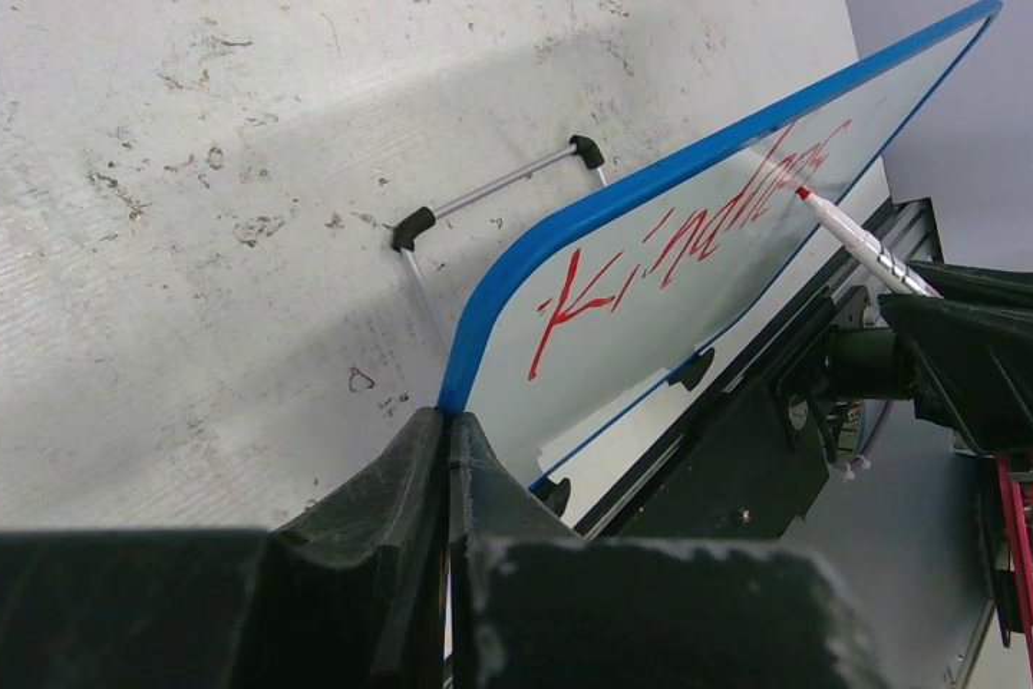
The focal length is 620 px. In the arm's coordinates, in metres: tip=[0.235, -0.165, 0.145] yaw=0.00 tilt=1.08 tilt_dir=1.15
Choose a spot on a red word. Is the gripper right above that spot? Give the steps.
Red word: at (690, 233)
Where the gripper would land: (262, 405)
Gap right in the picture ≈ 0.066 m
Gap up in the picture ≈ 0.053 m
Picture right, in the arm's axes = (cos(yaw), sin(yaw)) = (cos(0.00), sin(0.00)) = (1.000, 0.000)
Picture up, in the arm's axes = (-sin(yaw), cos(yaw)) = (0.000, 1.000)
Move = gap right × picture right + gap up × picture up = 0.066 × (1.000, 0.000) + 0.053 × (0.000, 1.000) = (0.066, 0.053) m
Goal = tip + move = (0.235, -0.165) + (0.066, 0.053) = (0.301, -0.112) m
Length of the move = √(0.066² + 0.053²) = 0.085 m
Lined up (within 0.02 m)? 0.085 ≥ 0.02, so no
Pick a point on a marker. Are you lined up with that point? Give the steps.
Marker: at (864, 244)
Where the gripper would land: (262, 405)
Gap right in the picture ≈ 0.185 m
Gap up in the picture ≈ 0.067 m
Picture right, in the arm's axes = (cos(yaw), sin(yaw)) = (cos(0.00), sin(0.00)) = (1.000, 0.000)
Picture up, in the arm's axes = (-sin(yaw), cos(yaw)) = (0.000, 1.000)
Move = gap right × picture right + gap up × picture up = 0.185 × (1.000, 0.000) + 0.067 × (0.000, 1.000) = (0.185, 0.067) m
Goal = tip + move = (0.235, -0.165) + (0.185, 0.067) = (0.420, -0.098) m
Length of the move = √(0.185² + 0.067²) = 0.197 m
Lined up (within 0.02 m)? 0.197 ≥ 0.02, so no
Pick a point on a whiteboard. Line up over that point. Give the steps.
Whiteboard: at (623, 283)
Where the gripper would land: (262, 405)
Gap right in the picture ≈ 0.043 m
Gap up in the picture ≈ 0.037 m
Picture right, in the arm's axes = (cos(yaw), sin(yaw)) = (cos(0.00), sin(0.00)) = (1.000, 0.000)
Picture up, in the arm's axes = (-sin(yaw), cos(yaw)) = (0.000, 1.000)
Move = gap right × picture right + gap up × picture up = 0.043 × (1.000, 0.000) + 0.037 × (0.000, 1.000) = (0.043, 0.037) m
Goal = tip + move = (0.235, -0.165) + (0.043, 0.037) = (0.278, -0.128) m
Length of the move = √(0.043² + 0.037²) = 0.057 m
Lined up already (within 0.02 m)? 0.057 ≥ 0.02, so no
